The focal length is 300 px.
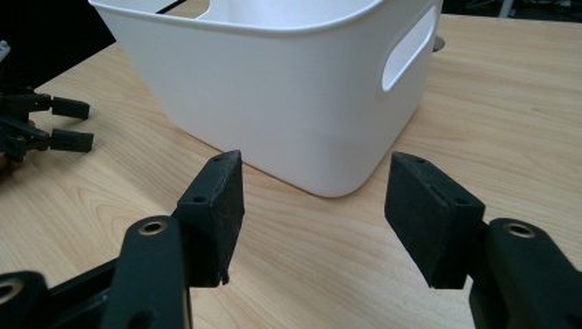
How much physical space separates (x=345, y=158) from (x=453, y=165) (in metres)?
0.109

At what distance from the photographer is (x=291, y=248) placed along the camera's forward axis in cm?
22.4

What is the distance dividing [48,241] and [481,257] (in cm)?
34.3

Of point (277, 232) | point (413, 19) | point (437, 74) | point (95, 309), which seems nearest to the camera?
point (95, 309)

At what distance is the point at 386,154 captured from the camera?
0.873 ft

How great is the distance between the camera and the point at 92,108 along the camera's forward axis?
0.427m

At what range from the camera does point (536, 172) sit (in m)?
0.227

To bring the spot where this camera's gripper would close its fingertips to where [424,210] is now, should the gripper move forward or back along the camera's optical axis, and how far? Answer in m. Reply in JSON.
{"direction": "back", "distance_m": 0.033}

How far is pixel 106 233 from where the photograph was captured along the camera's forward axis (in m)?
0.269

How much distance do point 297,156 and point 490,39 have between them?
0.311m

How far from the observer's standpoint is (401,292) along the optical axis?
0.622 feet

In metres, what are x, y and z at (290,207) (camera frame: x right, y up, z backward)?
(0.000, -0.036, -0.249)

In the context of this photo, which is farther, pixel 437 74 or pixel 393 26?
pixel 437 74

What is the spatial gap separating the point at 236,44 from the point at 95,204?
0.789 feet

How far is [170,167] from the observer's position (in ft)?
1.020

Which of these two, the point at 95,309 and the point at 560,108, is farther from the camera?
the point at 560,108

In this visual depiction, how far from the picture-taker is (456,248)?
0.239ft

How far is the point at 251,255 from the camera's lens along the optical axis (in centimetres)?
22.7

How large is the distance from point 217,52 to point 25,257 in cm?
26.6

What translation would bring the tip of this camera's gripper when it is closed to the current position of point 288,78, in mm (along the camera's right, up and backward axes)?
(-10, 51, -44)

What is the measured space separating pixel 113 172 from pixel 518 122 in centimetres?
40.3

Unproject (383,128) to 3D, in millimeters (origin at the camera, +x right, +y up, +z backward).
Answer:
(68, 26, -217)

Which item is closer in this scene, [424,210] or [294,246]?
[424,210]

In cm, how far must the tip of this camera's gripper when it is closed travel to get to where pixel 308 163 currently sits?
9.9

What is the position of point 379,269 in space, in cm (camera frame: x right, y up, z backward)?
(6.1, -7.1, -20.2)

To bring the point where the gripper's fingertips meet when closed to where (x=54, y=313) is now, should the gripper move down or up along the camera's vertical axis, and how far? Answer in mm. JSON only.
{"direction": "down", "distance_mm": 23}

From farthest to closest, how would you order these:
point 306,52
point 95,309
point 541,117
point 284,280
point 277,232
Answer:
point 541,117, point 277,232, point 284,280, point 306,52, point 95,309
